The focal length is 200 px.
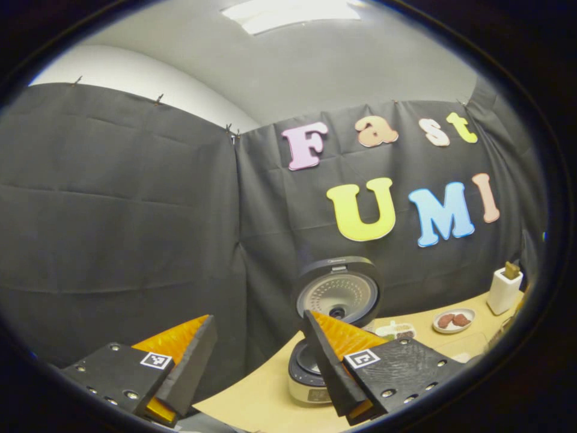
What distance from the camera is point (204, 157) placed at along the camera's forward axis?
1073 millimetres

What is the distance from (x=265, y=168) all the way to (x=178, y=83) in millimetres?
2044

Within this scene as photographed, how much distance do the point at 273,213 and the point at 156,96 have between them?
128.8 centimetres

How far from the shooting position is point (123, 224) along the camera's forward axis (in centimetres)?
54.8

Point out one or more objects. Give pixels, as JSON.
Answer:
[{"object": "open rice cooker", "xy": [308, 377]}]

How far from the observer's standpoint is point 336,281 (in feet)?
1.353

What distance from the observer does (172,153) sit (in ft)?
2.796

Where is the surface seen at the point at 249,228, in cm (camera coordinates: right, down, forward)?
(-23.3, 8.5, 113.6)

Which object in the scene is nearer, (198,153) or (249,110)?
(198,153)

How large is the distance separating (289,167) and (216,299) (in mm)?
956

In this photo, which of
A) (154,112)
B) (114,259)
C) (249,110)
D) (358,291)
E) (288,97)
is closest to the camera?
(358,291)

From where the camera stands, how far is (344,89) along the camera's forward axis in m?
2.175

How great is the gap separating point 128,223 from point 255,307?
2.779 ft

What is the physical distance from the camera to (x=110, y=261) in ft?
1.503

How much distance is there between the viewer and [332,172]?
3.447 ft

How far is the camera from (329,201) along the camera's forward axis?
3.325 ft

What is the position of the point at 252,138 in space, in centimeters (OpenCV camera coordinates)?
(-24.9, -66.7, 130.4)

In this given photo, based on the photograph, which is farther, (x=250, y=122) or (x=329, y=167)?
(x=250, y=122)
